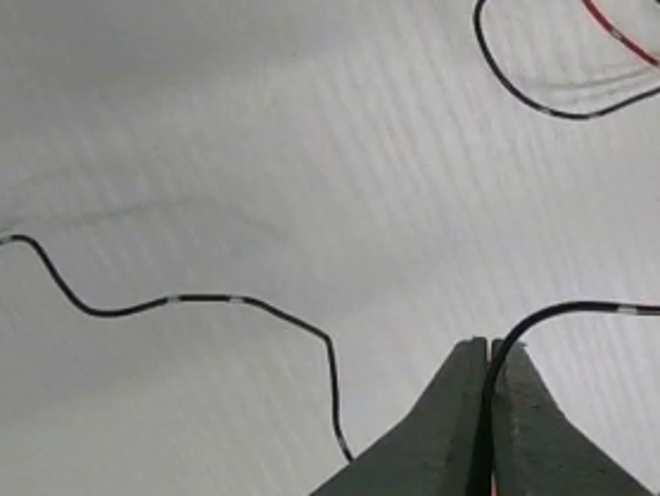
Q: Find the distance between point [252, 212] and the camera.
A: 9.0 inches
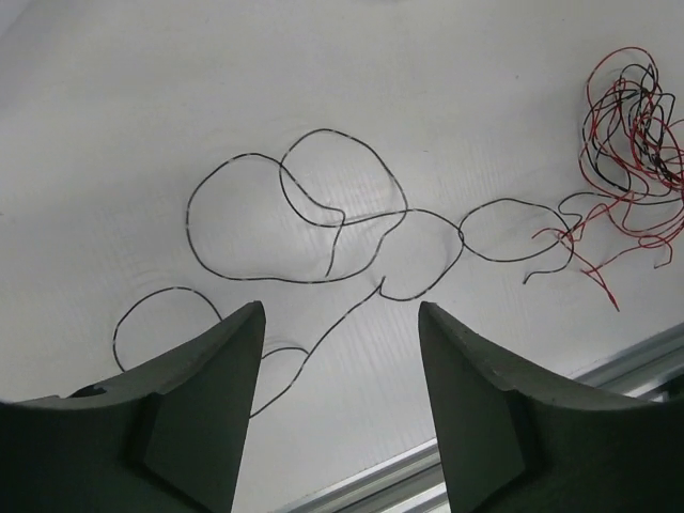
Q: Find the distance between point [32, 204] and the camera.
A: 10.6 inches
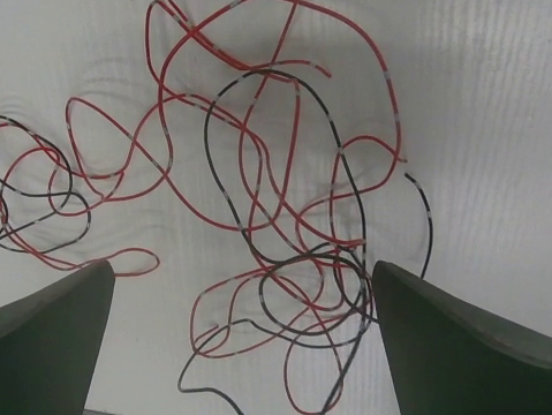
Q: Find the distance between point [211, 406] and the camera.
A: 10.9 inches
